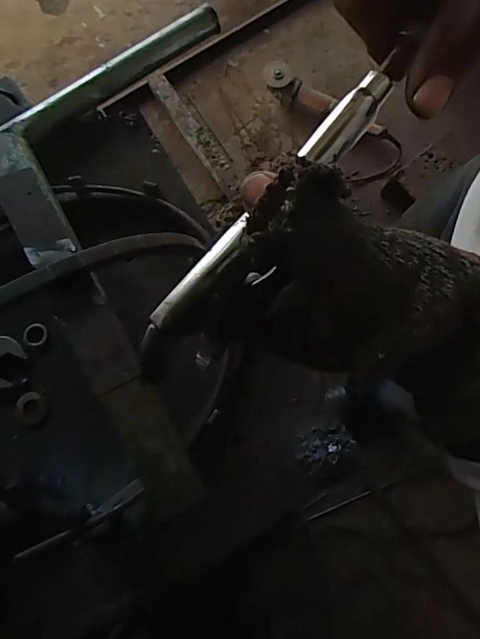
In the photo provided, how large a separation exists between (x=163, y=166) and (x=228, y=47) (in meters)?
1.184

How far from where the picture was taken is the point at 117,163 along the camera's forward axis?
1.221ft

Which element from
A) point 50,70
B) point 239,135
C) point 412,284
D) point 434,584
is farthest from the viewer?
point 50,70

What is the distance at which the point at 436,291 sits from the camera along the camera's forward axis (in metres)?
0.163

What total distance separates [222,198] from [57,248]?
3.424 ft

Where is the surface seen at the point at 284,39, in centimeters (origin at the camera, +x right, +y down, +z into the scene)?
(13.5, -84.9, 136.0)

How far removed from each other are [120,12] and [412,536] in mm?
1759

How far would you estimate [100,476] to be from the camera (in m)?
0.311

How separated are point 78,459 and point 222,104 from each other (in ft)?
4.100

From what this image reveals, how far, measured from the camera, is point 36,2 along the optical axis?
1594 millimetres

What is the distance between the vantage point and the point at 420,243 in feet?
0.553

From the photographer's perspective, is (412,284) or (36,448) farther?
(36,448)

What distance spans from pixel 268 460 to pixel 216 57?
53.31 inches

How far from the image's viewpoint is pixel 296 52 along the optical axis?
1352mm

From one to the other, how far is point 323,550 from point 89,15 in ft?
5.798

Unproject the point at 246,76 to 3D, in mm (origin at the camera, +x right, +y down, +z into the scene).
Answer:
(20, -730, 1346)

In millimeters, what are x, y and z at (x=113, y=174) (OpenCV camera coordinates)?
(-105, -120, 370)

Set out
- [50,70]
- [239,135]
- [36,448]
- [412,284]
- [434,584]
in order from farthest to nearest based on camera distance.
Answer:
[50,70] > [239,135] > [434,584] > [36,448] > [412,284]

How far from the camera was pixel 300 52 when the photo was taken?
53.10 inches

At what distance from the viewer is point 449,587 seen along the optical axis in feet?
3.605

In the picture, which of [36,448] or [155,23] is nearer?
[36,448]

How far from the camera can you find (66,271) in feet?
0.792

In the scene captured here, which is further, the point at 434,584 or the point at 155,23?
the point at 155,23
